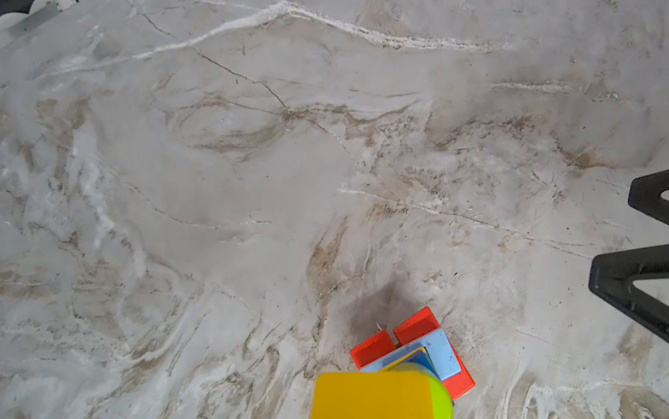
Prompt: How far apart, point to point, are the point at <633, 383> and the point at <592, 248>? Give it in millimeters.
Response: approximately 103 mm

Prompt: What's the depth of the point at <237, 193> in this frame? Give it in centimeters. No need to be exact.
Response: approximately 36 cm

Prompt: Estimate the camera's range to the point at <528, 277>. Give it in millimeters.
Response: approximately 305 mm

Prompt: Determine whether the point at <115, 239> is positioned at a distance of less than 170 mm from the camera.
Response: no

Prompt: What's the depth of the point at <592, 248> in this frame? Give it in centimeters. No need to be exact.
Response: approximately 30 cm

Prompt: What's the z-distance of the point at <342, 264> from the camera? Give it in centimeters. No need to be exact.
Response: approximately 33 cm

